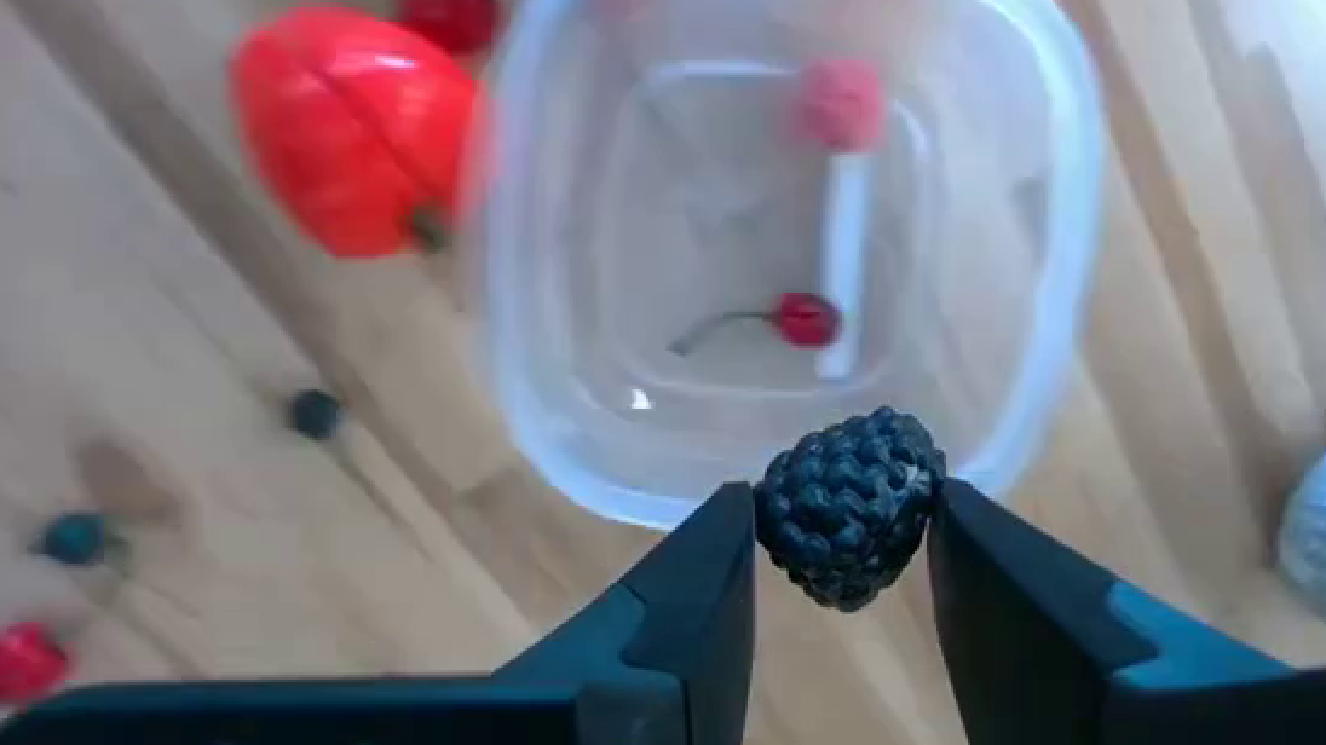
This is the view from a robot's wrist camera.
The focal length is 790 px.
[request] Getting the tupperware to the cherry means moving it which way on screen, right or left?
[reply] right
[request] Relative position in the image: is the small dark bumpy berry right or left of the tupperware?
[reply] right
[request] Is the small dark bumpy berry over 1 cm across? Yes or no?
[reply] yes
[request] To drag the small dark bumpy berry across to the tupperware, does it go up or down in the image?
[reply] up
